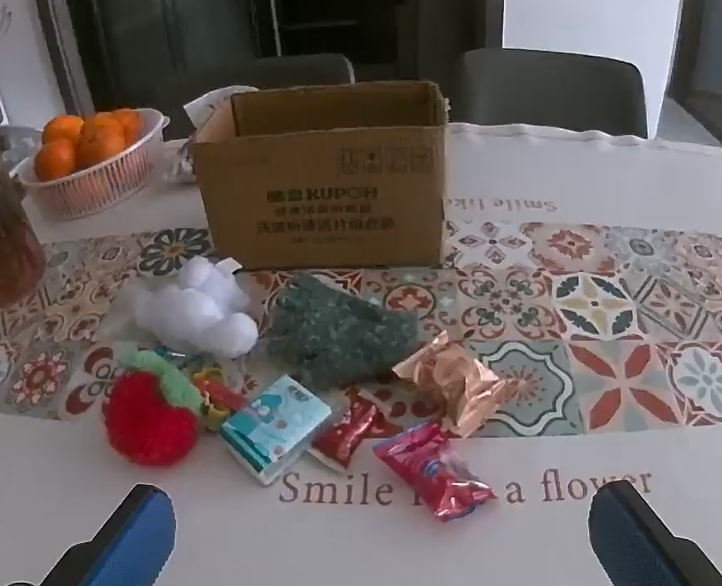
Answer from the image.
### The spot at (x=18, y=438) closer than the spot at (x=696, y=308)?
yes

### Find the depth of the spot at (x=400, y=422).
about 37.8 cm

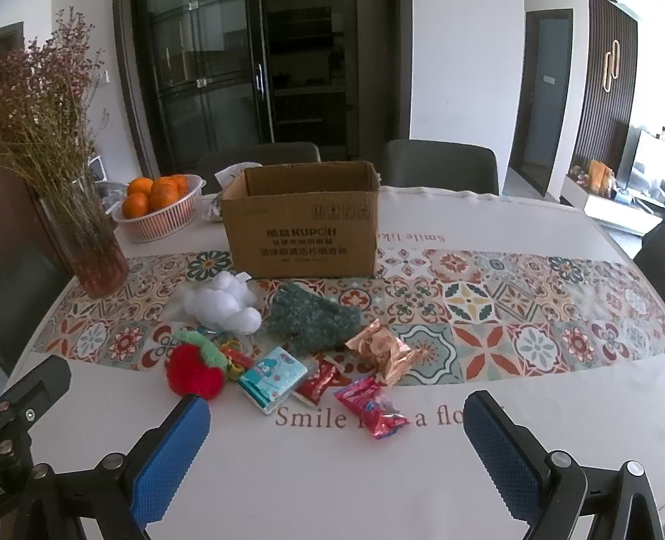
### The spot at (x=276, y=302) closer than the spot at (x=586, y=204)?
yes

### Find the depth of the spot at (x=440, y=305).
about 45.5 cm

